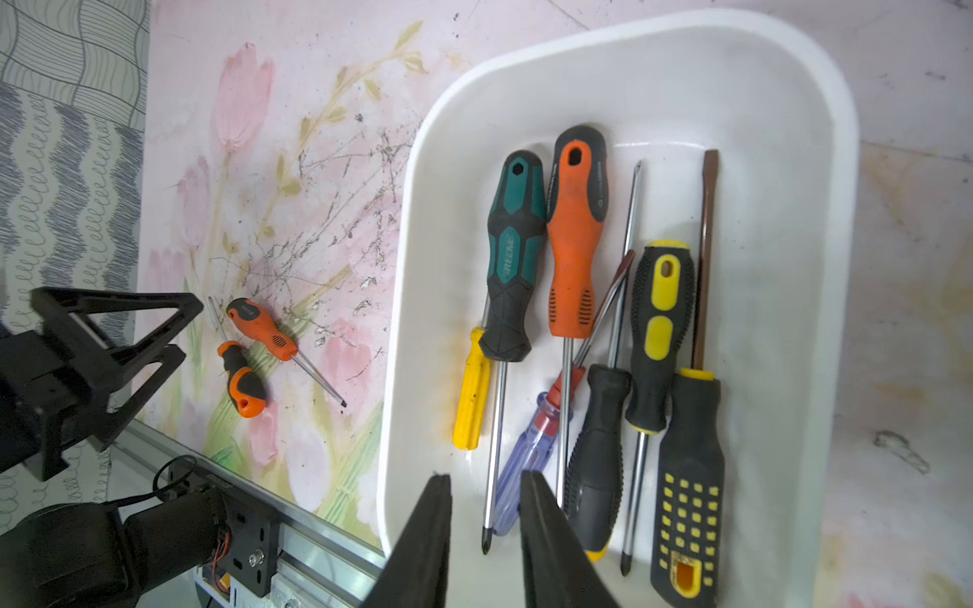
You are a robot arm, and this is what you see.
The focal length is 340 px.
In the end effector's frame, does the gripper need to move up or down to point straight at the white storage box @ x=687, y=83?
up
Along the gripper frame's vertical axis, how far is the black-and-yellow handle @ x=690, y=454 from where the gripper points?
down 3.5 centimeters
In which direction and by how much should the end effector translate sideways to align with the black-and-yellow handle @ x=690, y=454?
right 9.0 centimeters
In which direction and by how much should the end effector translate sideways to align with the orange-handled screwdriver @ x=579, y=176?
right 4.7 centimeters
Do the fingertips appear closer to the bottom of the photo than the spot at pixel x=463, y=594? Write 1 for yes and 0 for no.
0
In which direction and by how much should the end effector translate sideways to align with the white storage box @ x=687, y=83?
right 8.4 centimeters
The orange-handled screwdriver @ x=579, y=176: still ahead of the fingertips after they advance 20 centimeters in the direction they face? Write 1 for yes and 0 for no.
0
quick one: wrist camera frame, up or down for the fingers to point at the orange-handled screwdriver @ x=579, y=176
up
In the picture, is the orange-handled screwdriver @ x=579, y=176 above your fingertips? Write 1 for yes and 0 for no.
1
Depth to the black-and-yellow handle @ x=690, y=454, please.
14.7 centimeters
